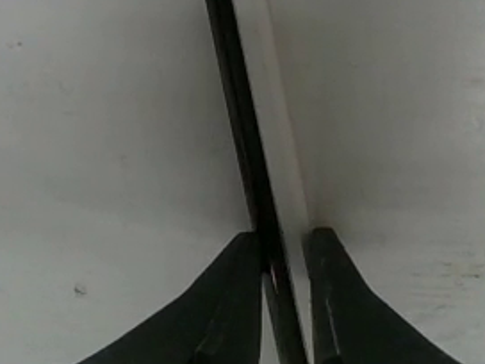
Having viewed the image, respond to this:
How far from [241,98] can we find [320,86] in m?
0.015

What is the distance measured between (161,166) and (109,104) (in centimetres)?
1.7

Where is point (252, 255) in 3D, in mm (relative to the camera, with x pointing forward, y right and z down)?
(126, 2, 13)

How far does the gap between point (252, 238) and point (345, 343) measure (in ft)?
0.180

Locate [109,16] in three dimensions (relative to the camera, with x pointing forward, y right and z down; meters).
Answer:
(0.133, -0.025, -0.031)

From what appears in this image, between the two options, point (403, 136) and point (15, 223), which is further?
point (15, 223)

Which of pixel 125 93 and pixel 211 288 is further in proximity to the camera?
pixel 125 93

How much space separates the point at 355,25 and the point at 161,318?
0.198 feet

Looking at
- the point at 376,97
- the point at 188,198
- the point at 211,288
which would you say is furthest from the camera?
the point at 188,198

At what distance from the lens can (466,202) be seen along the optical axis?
137 mm

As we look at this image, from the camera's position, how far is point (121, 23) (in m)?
0.133

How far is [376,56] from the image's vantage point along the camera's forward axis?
125mm

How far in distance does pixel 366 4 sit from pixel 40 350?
13.0 cm

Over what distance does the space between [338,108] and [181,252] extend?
5.3cm

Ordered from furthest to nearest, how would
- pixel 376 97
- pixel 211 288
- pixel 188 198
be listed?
pixel 188 198 → pixel 376 97 → pixel 211 288

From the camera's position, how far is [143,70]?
0.452 ft

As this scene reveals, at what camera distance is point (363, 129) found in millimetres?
134

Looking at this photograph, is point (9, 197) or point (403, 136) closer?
point (403, 136)

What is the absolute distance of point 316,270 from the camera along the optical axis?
0.384 feet

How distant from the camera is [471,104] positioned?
4.94 inches

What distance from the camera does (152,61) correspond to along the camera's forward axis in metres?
0.136

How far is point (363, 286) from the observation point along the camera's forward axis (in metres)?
0.106

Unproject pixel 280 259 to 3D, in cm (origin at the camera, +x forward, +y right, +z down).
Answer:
(15.4, 0.9, 1.7)
